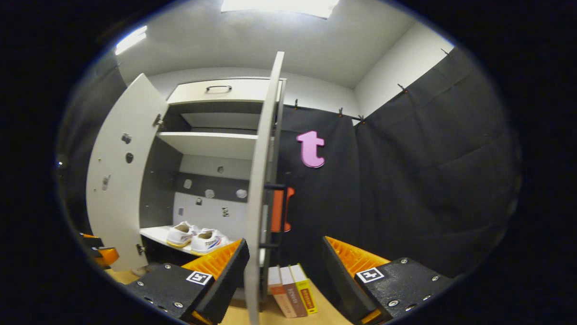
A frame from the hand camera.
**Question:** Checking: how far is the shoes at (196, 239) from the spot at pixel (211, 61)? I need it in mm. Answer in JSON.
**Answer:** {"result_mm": 2594}

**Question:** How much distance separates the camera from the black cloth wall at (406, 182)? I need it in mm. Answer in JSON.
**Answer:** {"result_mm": 629}

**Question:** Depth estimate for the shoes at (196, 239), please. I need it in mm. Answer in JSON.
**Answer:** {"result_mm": 336}

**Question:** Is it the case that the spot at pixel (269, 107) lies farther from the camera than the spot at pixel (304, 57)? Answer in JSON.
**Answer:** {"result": false}

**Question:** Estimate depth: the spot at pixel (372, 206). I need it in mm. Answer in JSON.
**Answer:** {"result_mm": 806}

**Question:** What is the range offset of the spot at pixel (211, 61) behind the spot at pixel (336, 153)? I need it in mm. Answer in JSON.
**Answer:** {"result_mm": 620}

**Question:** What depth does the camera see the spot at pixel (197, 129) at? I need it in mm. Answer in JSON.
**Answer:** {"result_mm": 744}

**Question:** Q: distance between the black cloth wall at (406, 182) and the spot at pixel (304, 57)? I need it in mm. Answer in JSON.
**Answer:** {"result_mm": 2079}

